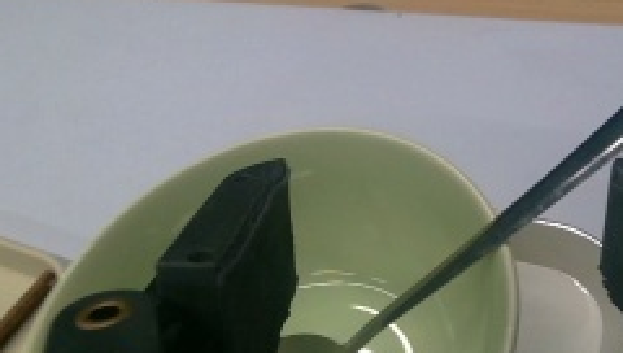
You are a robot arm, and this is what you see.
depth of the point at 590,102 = 247 millimetres
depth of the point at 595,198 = 210 millimetres
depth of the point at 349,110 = 291 millimetres
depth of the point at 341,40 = 338 millimetres
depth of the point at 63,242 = 279 millimetres
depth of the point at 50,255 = 253 millimetres
